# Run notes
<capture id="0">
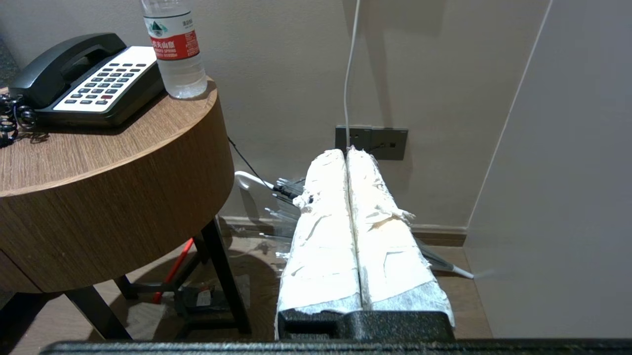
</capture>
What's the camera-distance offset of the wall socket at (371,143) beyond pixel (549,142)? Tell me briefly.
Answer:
It's 22.1 cm farther away.
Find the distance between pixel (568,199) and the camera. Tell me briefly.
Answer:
Its depth is about 52.1 cm.
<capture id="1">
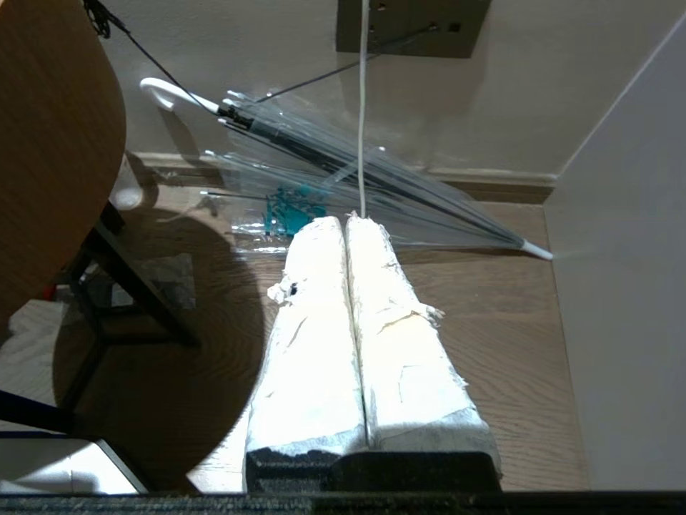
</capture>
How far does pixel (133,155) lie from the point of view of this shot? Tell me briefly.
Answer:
Somewhere near 79.4 cm.
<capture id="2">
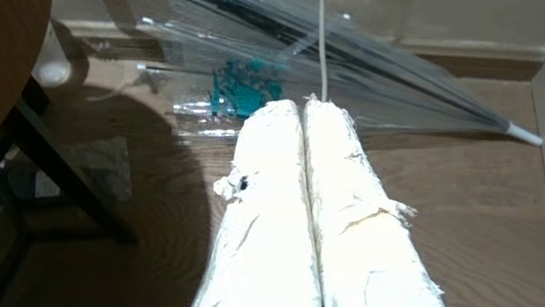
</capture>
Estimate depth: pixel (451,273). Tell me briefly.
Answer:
Looks like 75.2 cm.
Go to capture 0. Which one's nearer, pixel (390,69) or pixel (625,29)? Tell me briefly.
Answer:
Looks like pixel (625,29).
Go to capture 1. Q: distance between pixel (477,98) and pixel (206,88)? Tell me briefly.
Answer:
About 39.8 cm apart.
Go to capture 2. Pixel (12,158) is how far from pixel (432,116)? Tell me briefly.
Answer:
Around 62.9 cm.
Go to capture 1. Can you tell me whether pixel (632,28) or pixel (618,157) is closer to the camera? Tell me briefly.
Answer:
Pixel (632,28) is nearer the lens.
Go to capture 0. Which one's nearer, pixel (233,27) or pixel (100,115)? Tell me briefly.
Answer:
Going with pixel (100,115).
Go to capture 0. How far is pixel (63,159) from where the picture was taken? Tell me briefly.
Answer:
Depth: 36.9 cm.
